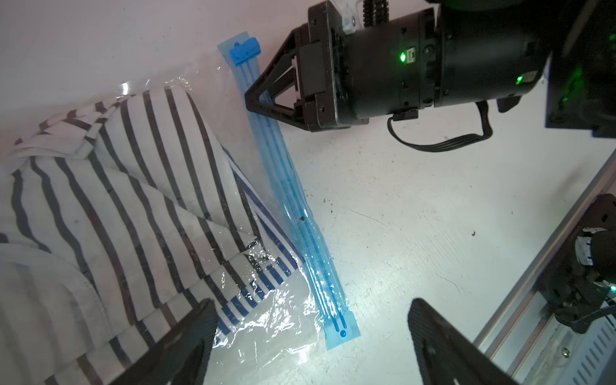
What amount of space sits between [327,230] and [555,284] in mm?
291

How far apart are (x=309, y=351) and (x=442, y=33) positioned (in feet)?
0.856

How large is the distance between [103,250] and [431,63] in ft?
0.864

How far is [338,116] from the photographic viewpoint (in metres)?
0.152

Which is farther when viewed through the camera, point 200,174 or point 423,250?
point 423,250

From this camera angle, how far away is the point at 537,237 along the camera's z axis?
0.947ft

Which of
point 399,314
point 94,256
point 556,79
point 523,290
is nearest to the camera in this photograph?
point 556,79

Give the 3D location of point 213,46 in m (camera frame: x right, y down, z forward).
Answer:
(-0.114, -0.166, 0.265)

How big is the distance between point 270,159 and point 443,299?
24.4 cm

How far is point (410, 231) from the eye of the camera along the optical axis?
26.0 cm

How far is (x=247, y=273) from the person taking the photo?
194 mm

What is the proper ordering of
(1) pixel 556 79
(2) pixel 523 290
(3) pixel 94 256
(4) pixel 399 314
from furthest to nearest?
(2) pixel 523 290 > (4) pixel 399 314 > (3) pixel 94 256 > (1) pixel 556 79

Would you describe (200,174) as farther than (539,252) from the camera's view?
No

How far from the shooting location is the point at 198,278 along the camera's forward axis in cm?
18.2

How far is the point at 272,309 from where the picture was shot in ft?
0.721

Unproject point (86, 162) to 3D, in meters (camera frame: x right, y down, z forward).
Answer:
(-0.174, -0.022, 0.174)

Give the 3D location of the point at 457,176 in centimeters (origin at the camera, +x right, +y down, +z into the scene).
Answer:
(19.7, -2.0, 28.7)

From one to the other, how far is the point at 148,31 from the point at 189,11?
0.054 metres

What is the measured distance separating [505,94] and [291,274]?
8.51 inches

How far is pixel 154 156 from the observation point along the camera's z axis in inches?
7.40

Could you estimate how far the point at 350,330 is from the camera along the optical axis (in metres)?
0.221

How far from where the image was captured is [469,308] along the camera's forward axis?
25.4 cm
